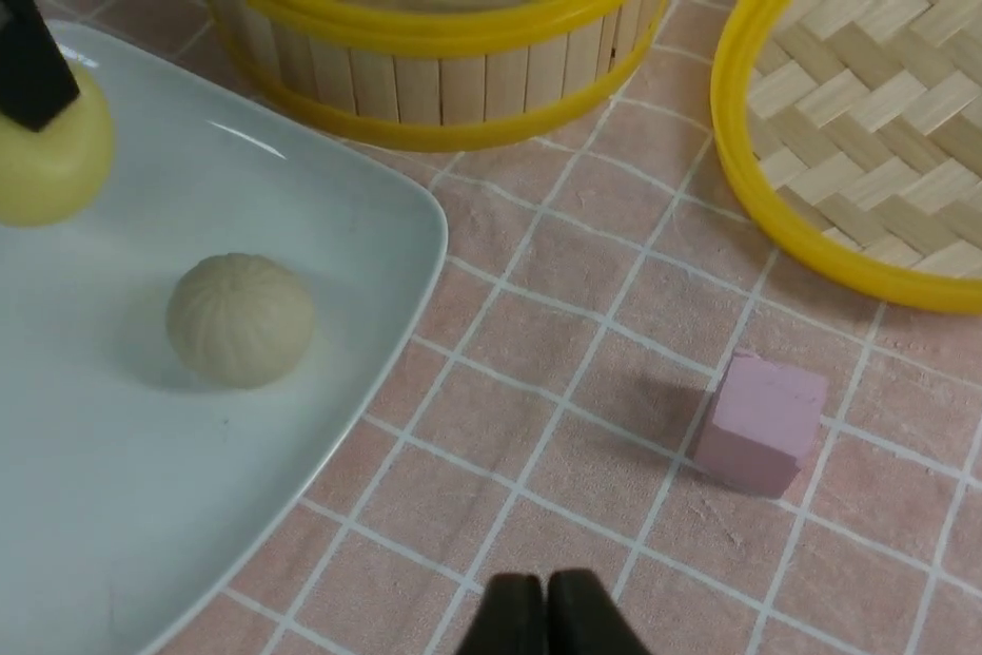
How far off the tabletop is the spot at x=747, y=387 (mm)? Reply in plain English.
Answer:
It's 35 millimetres up.
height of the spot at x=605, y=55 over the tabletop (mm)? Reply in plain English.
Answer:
It's 28 millimetres up.
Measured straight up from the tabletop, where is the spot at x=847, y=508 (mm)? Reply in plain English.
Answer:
It's 0 millimetres up.
